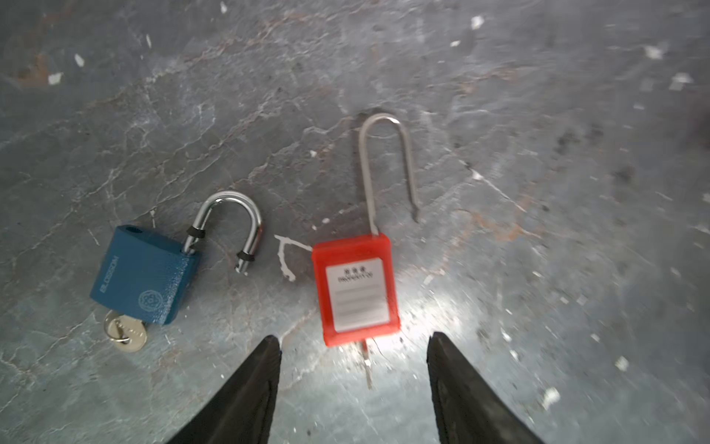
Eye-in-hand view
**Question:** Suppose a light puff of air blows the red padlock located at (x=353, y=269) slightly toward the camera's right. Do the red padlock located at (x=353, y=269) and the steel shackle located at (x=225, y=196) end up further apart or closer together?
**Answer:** Further apart

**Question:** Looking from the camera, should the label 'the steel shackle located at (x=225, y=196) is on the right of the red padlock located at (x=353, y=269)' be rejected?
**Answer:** Yes

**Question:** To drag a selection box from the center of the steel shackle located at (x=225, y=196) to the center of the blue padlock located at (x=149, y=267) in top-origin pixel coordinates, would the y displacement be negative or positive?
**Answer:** Positive

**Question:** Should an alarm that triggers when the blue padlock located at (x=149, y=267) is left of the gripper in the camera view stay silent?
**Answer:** No

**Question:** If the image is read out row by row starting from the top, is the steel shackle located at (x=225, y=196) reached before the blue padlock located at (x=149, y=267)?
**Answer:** Yes

